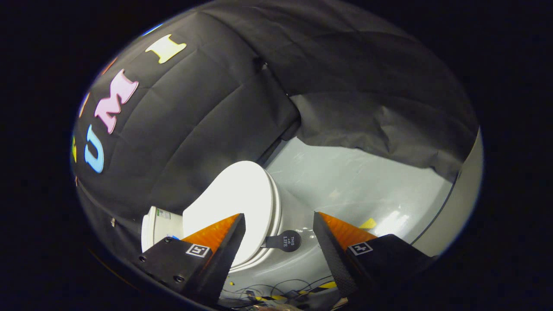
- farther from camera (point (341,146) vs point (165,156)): point (341,146)
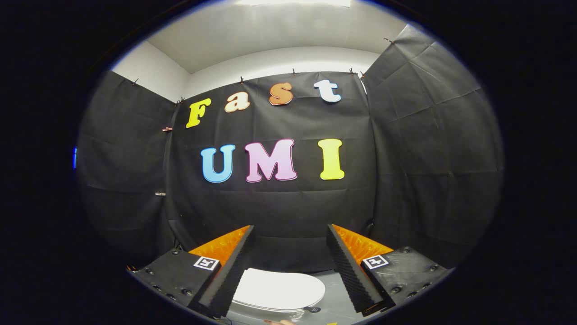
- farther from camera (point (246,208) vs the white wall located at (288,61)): the white wall located at (288,61)
